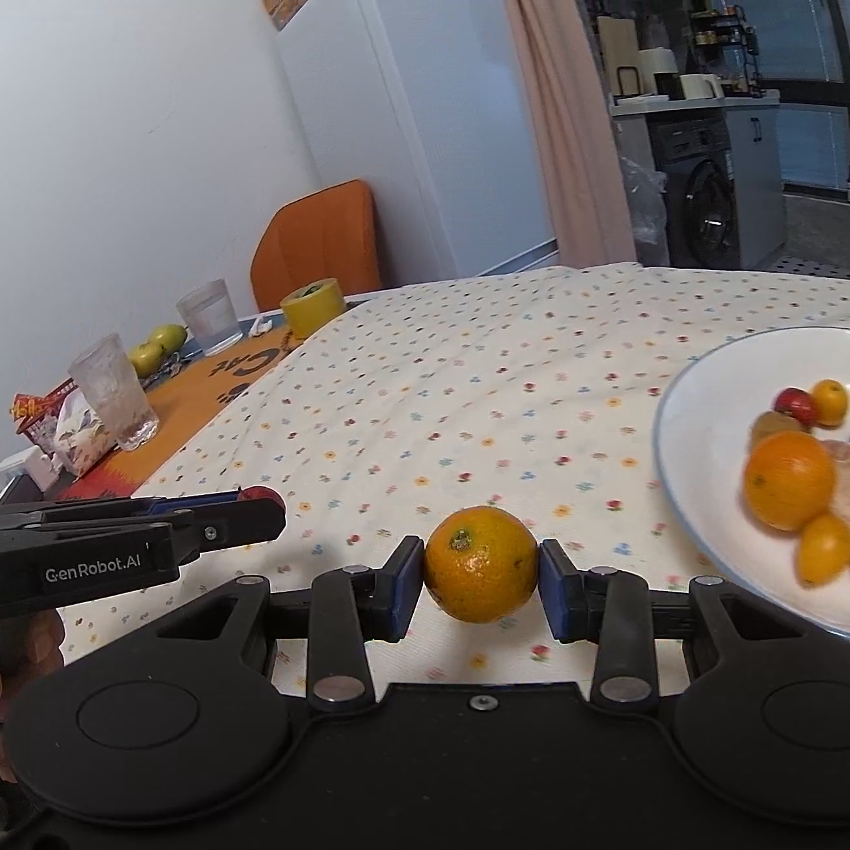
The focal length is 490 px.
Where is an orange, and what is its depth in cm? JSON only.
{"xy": [482, 556], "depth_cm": 12.8}
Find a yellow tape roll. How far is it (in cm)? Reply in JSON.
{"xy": [318, 302], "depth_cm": 55.5}
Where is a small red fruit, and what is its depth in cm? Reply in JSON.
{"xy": [794, 403], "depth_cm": 21.1}
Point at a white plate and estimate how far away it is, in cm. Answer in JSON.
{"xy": [711, 405], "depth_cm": 23.2}
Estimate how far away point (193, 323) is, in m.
0.632
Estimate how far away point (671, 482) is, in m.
0.186
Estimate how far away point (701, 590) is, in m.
0.084
